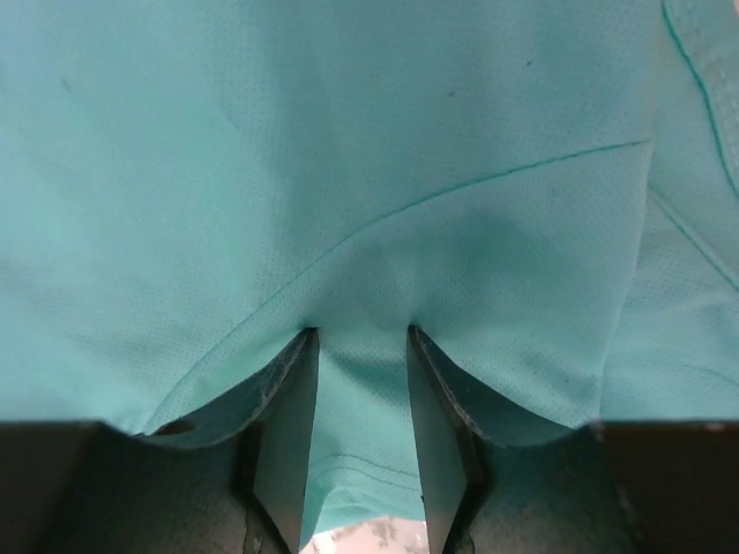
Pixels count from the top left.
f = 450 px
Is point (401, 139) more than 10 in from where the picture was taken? No
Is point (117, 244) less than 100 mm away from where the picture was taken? No
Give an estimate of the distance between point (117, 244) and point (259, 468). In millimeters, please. About 117 mm
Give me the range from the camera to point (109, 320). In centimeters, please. About 16.7 cm
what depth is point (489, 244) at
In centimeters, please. About 13.5 cm
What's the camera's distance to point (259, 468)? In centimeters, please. About 7.0 cm
